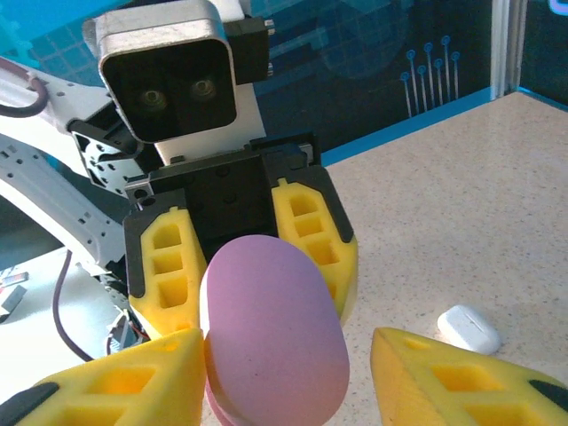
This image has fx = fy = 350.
how much do we shift the wrist sideways to center the fingers on the lid @ (271,329)
Tell me briefly.

Something like 0.5cm to the left.

In the approach direction, what's the distance between the fingertips and the white rounded case @ (470,329)? Tell me briefly.

About 21.0cm.

What distance separates the lid @ (271,329) from the camera? Tell me briefly.

About 9.1cm from the camera.

Lateral shift needed to align the end effector with the white rounded case @ (470,329)? Tell me briefly.

Close to 19.6cm to the right.

